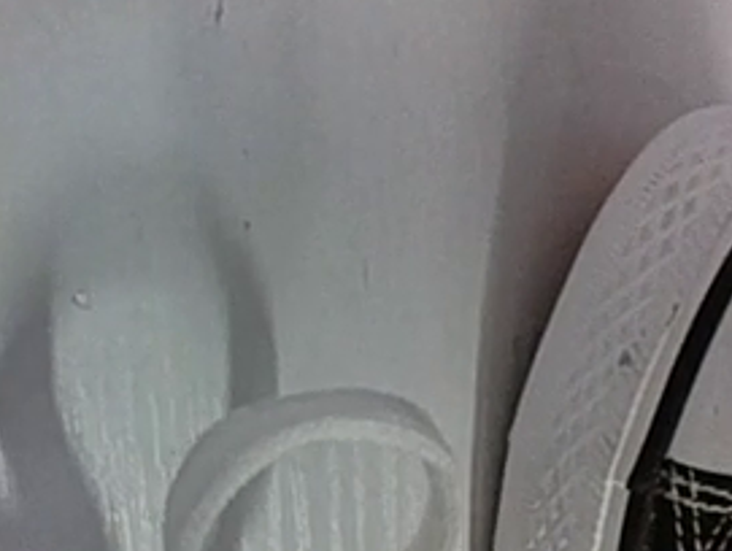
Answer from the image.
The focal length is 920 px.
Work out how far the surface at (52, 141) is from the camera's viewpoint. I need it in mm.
103 mm

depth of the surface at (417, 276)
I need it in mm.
137 mm

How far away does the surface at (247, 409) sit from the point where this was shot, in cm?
12.1 cm

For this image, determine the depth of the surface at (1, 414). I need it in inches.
4.0 in

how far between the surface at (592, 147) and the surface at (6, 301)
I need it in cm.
10.3 cm

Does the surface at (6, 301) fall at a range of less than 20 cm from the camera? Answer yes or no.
yes

